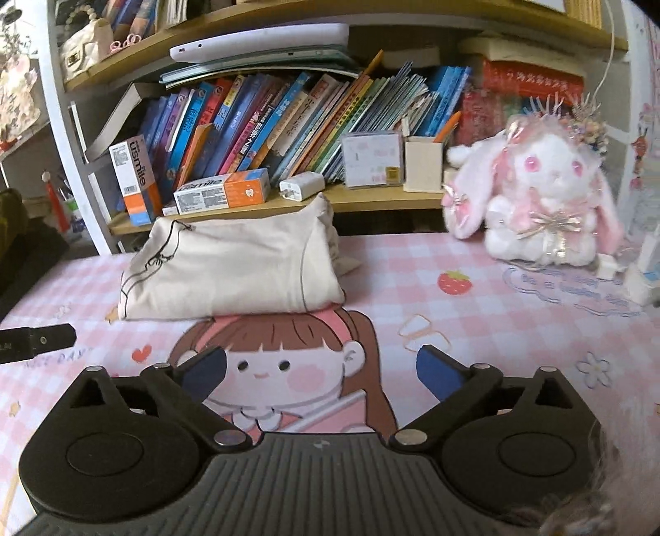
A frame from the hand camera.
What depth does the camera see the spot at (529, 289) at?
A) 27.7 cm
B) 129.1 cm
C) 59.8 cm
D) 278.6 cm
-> A
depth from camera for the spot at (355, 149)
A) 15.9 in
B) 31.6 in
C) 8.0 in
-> A
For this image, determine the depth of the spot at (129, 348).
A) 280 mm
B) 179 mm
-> A
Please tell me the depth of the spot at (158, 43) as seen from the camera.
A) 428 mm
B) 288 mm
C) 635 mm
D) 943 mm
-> B
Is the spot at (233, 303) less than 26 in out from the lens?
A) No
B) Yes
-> B
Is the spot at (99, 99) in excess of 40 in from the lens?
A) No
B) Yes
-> A
